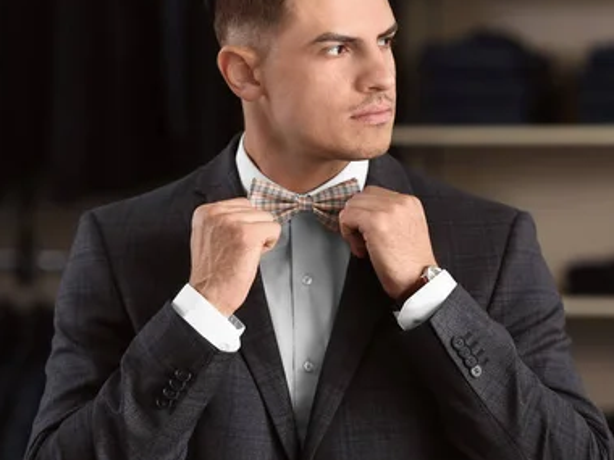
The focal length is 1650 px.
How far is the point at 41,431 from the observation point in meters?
1.64

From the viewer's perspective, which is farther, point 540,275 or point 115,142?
point 115,142

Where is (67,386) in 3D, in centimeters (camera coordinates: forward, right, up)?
(166, -24, -16)

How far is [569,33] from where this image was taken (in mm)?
4236

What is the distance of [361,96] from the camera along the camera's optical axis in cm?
158

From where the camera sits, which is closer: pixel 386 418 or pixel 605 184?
pixel 386 418

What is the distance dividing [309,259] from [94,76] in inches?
94.2

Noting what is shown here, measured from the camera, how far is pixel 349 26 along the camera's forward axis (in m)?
1.58

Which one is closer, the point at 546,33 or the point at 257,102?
the point at 257,102

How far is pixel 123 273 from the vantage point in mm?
1685

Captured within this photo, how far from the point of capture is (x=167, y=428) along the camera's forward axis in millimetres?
1537

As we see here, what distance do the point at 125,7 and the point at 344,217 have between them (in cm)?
251

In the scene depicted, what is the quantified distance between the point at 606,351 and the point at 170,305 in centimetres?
289

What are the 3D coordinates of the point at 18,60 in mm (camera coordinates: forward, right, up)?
(4076, -707, 416)

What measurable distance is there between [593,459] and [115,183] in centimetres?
251

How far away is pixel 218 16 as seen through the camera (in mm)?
1688

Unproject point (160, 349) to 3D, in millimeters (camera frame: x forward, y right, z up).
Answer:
(1545, -136, -111)

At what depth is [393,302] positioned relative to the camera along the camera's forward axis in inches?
63.6

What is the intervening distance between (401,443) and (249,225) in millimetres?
262

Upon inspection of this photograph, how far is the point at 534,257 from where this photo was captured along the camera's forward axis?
5.52ft

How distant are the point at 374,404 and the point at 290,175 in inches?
9.8
